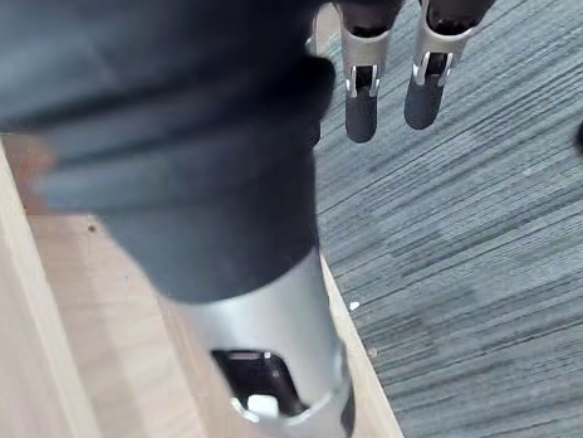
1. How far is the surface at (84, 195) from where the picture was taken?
approximately 6.6 cm
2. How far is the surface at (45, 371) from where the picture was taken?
approximately 27.4 cm
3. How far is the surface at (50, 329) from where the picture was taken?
approximately 28.2 cm
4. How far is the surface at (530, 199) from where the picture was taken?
approximately 50.1 cm
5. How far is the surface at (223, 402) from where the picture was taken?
approximately 70.0 cm
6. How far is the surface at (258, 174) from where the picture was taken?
approximately 6.2 cm
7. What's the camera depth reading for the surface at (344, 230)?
approximately 64.5 cm
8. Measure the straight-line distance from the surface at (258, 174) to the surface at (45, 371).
approximately 29.2 cm
